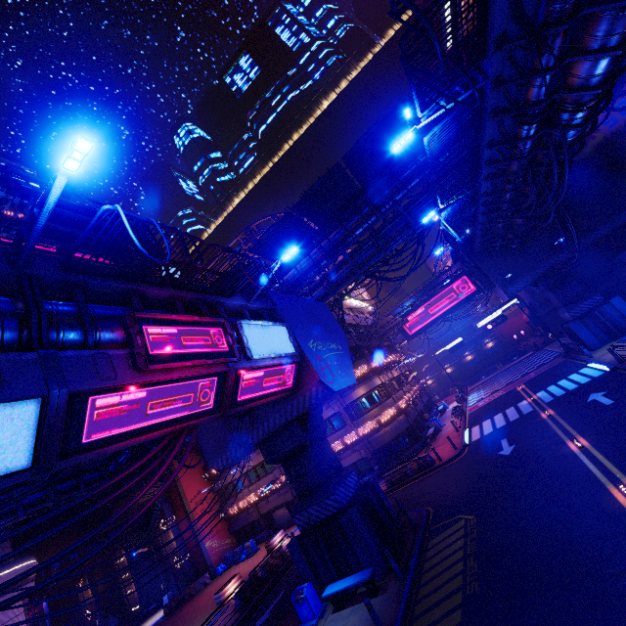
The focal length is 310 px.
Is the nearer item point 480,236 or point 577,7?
point 577,7

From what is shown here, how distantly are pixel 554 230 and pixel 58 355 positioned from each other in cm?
3505

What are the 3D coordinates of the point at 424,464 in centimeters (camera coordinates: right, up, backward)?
(831, -1122, -2323)

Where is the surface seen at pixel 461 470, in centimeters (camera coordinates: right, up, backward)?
(920, -981, -1944)

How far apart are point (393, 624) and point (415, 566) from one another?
2.85 meters

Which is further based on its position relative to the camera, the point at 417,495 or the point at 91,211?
the point at 417,495

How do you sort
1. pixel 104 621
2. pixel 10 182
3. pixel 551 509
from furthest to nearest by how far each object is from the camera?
pixel 104 621 → pixel 10 182 → pixel 551 509

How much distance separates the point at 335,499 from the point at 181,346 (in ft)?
35.5

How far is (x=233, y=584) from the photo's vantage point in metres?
22.9

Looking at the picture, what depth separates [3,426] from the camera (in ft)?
18.0

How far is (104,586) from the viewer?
126ft

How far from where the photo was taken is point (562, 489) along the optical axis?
1173cm

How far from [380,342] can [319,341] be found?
2672cm

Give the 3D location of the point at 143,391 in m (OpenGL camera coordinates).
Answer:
(-4.23, -1.96, -7.79)

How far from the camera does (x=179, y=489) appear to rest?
33938 millimetres

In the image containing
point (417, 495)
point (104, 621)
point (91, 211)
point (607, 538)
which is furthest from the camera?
point (104, 621)

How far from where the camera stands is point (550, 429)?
56.6 feet

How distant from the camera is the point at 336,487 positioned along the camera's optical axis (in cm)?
1527

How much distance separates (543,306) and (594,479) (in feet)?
131

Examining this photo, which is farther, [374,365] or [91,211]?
[374,365]

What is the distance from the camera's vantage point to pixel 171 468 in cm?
3475

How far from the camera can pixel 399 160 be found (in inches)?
869

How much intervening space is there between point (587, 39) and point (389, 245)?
14.3m
